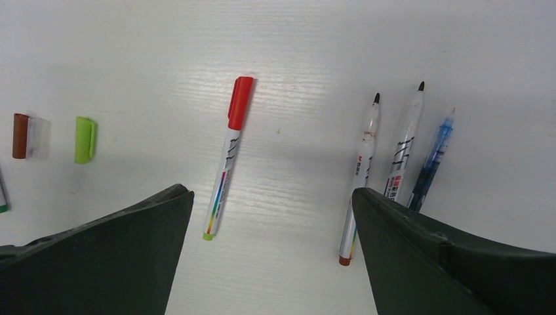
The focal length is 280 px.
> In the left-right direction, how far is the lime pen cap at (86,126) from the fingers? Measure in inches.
6.4 inches left.
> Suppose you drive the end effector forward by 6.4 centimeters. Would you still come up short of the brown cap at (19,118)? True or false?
true
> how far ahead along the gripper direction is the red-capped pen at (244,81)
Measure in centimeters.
About 9.7 centimeters, forward only.
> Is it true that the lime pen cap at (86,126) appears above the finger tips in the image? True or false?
True.
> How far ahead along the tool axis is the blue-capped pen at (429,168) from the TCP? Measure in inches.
I'd say 1.6 inches.
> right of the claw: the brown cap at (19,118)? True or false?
false
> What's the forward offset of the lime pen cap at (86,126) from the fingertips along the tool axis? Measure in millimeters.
The lime pen cap at (86,126) is 95 millimeters ahead.
